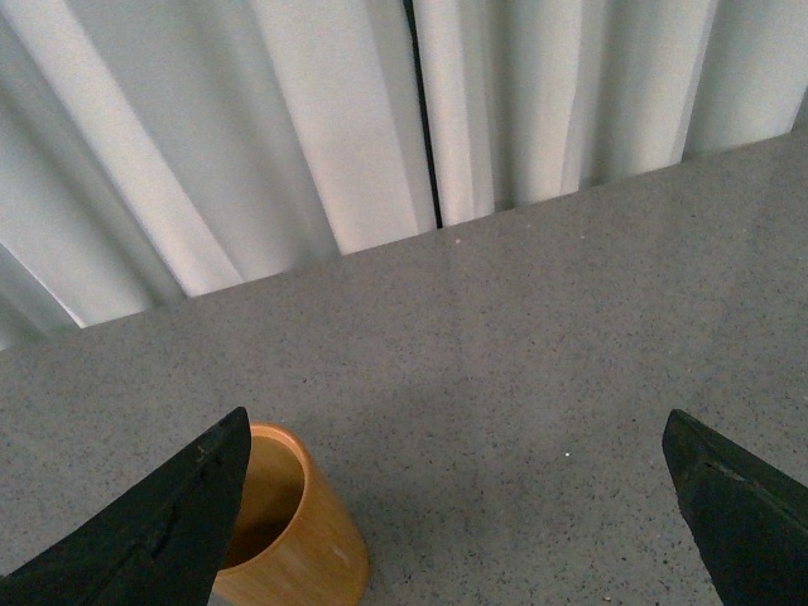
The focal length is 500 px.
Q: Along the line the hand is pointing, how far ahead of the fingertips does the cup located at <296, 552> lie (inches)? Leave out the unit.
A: 2.7
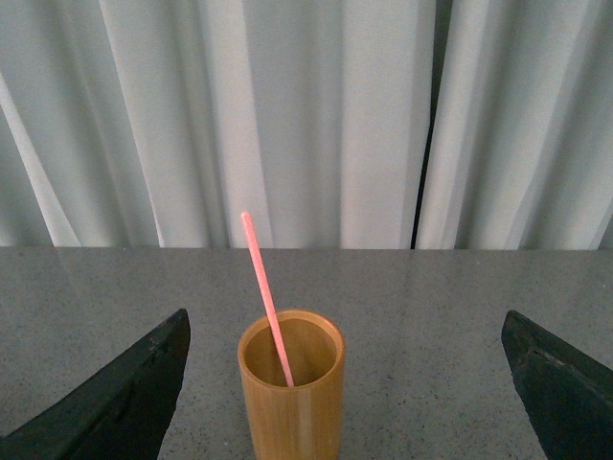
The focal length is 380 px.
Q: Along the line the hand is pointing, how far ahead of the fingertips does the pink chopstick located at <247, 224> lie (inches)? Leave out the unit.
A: 7.6
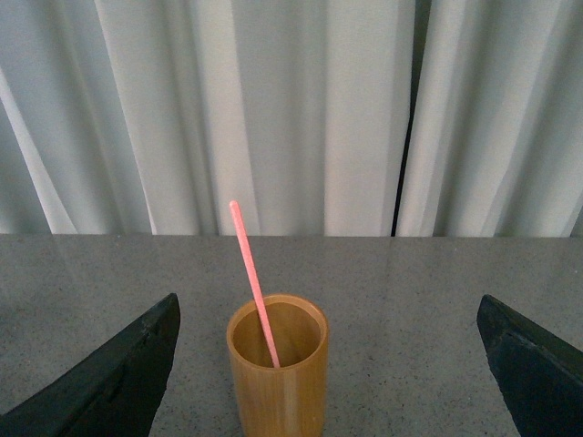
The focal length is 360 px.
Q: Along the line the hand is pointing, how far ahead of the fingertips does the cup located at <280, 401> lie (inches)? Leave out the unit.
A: 3.6
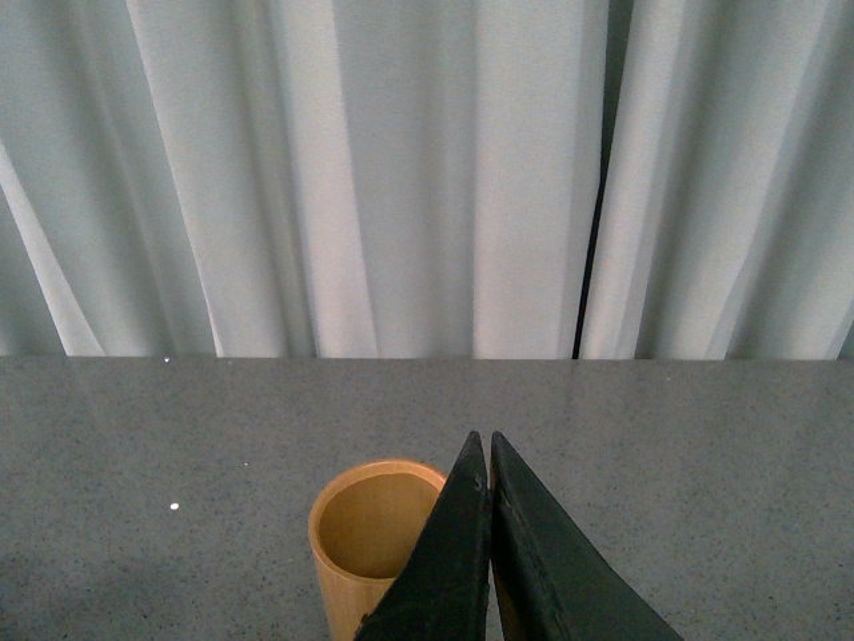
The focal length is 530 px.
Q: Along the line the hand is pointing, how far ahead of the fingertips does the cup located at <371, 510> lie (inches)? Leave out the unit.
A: 5.3
